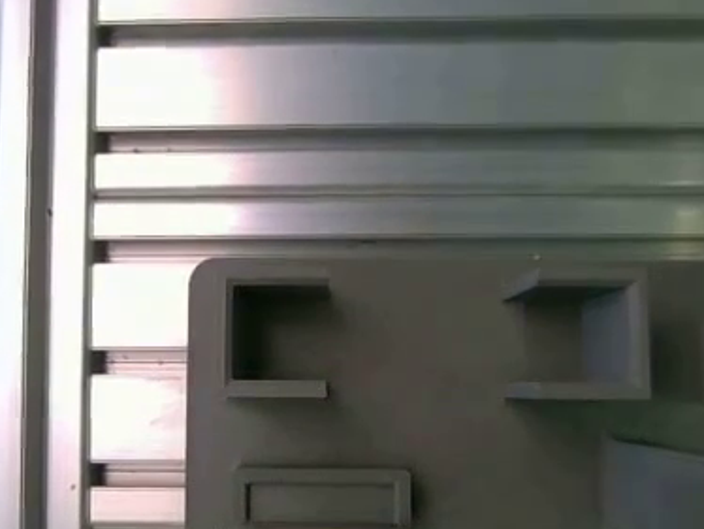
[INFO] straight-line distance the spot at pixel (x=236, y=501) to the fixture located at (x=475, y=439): 3.3 inches
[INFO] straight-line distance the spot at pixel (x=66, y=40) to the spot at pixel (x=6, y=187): 2.3 inches
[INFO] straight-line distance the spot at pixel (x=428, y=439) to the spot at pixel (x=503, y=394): 1.2 inches
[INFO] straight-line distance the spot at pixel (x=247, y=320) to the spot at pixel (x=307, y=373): 1.1 inches
